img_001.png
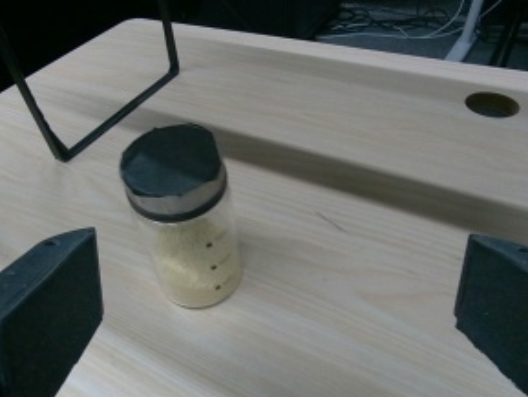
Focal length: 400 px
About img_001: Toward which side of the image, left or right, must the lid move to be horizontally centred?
Right
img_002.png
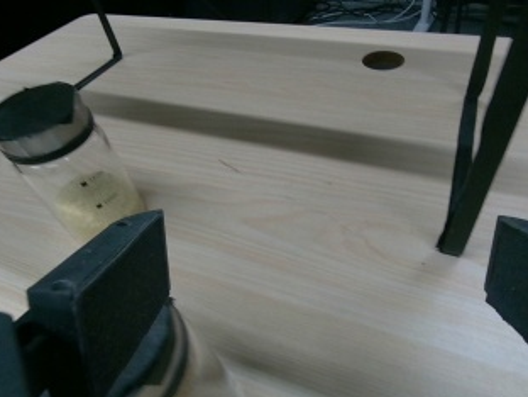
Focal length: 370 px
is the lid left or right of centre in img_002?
Left
